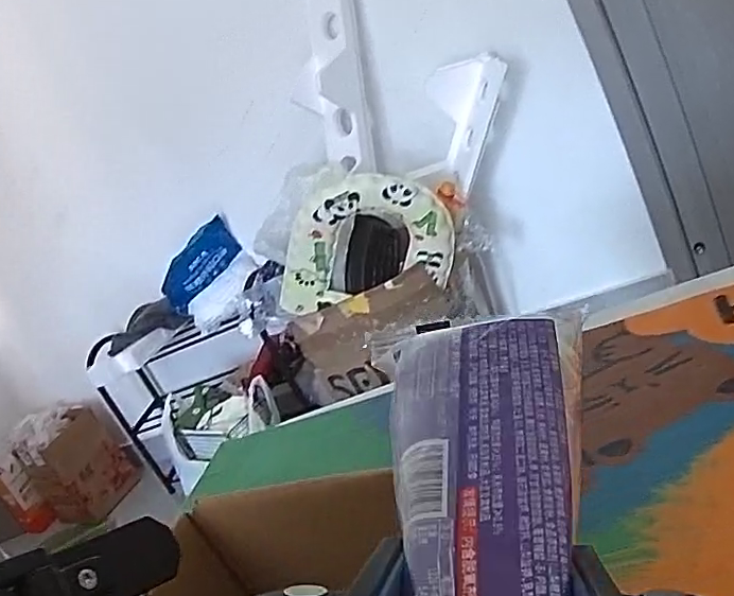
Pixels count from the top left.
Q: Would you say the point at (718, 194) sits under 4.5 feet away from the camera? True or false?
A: false
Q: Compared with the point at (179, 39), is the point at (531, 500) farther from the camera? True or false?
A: false
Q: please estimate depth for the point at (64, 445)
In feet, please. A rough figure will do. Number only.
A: 8
